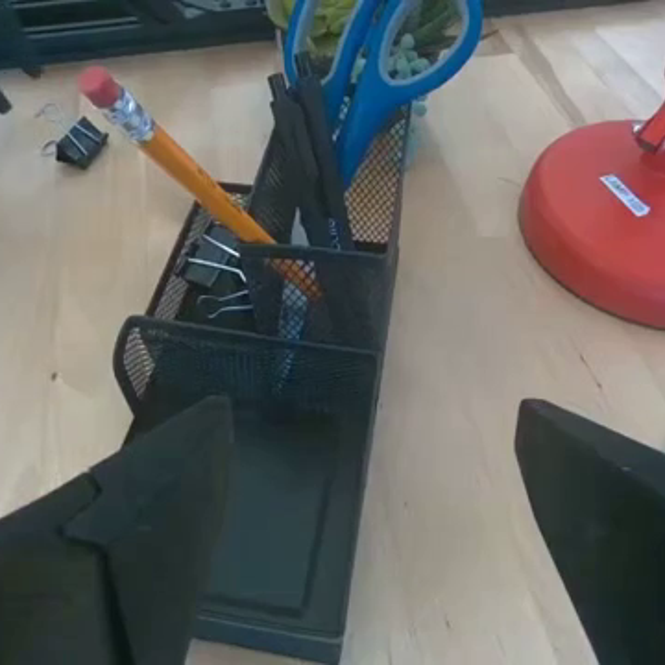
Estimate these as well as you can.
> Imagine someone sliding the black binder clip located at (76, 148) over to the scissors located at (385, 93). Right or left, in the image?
right
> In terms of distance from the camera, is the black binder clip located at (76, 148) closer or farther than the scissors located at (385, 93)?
farther
